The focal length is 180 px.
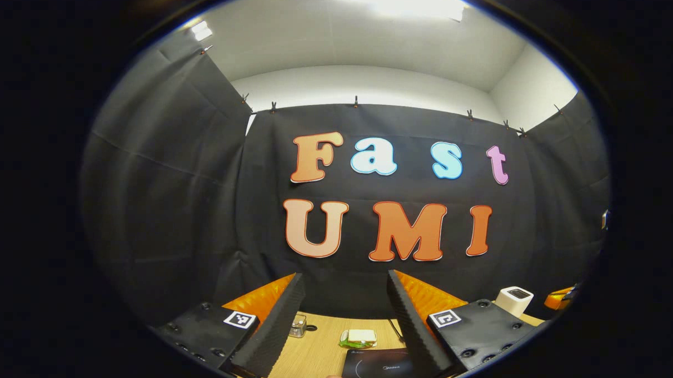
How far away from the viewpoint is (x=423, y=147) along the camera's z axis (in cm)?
84.0

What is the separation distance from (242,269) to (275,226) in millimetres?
347

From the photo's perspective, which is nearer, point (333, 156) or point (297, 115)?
point (333, 156)

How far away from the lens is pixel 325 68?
131.7 cm

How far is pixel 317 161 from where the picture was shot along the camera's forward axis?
36.71 inches

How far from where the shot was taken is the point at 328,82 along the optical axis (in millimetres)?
1224

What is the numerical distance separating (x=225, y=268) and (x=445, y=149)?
1331 mm

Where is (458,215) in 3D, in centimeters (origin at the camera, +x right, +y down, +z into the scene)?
(58.7, 14.2, 70.4)

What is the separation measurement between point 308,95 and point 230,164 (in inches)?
33.82

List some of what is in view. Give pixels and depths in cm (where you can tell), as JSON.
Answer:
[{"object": "jar", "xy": [298, 325], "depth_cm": 46.3}, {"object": "toaster", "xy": [514, 301]}, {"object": "table", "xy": [314, 353]}, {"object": "sandwich", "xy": [359, 337]}]

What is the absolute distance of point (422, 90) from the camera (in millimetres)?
1110

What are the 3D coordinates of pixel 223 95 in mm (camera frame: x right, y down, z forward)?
(-606, -572, 681)

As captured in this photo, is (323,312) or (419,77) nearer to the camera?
(323,312)

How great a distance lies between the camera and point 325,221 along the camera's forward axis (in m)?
0.830

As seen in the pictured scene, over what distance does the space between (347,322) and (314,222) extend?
60.7 centimetres

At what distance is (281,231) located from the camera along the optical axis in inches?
33.85

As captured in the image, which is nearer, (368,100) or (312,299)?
(312,299)

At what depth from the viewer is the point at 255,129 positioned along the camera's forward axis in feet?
3.407
